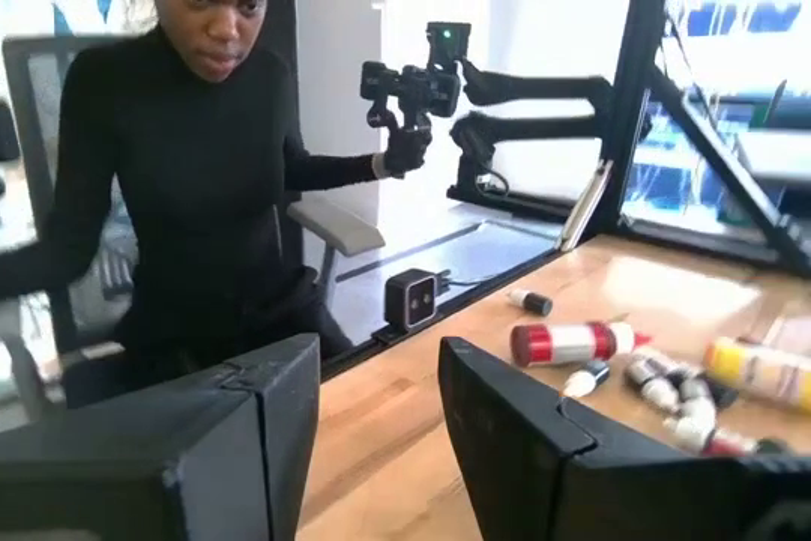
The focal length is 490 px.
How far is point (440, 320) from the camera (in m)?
0.50
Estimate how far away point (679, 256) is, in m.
0.65
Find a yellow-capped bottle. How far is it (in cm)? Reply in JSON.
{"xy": [769, 373], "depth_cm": 36.0}
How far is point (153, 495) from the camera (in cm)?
3.5
